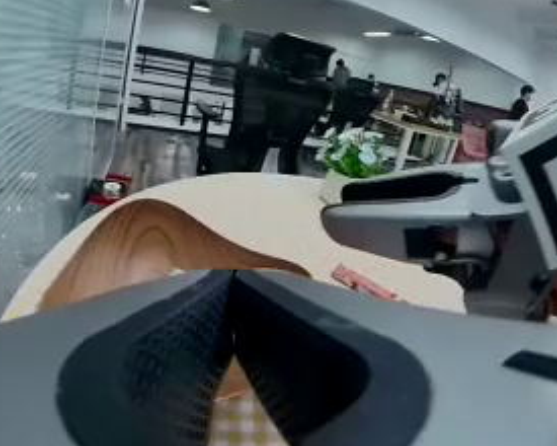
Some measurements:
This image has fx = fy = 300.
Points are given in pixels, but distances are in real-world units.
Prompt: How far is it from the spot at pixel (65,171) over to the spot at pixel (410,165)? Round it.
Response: 4.5 meters.

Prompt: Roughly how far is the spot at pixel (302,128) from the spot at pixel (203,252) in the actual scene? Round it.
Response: 1.2 meters.

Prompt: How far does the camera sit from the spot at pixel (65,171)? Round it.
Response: 0.9 meters.

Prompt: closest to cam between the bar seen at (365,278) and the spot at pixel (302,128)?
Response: The bar seen at (365,278).

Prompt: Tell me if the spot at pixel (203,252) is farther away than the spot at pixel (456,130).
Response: No.

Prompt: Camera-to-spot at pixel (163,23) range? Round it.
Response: 3.5 meters.

